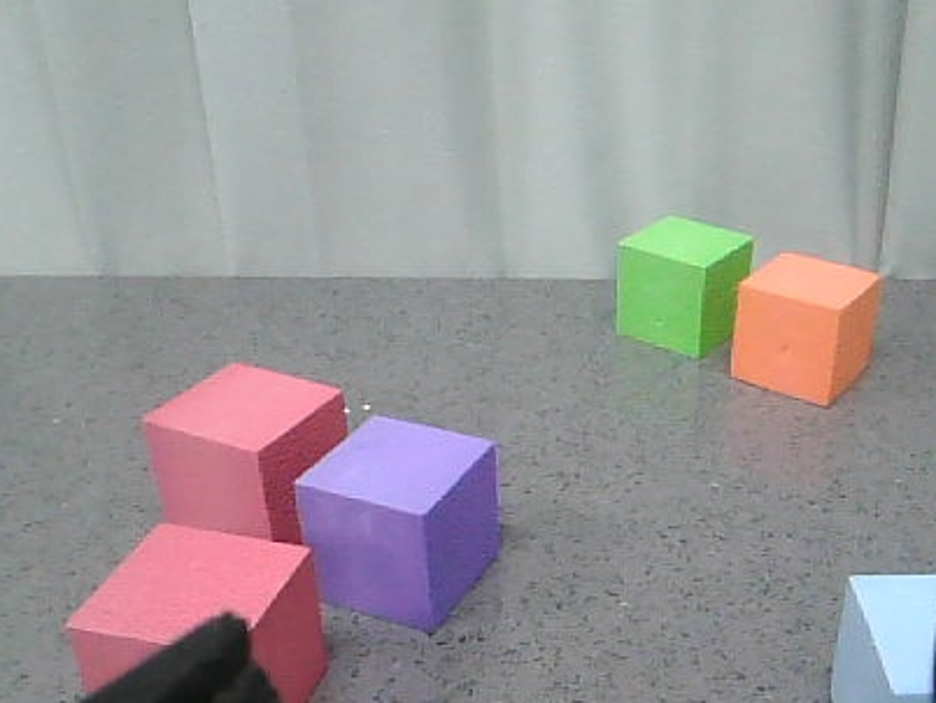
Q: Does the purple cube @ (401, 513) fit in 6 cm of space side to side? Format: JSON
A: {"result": false}
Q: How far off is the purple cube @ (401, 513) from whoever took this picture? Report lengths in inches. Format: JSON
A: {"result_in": 17.4}
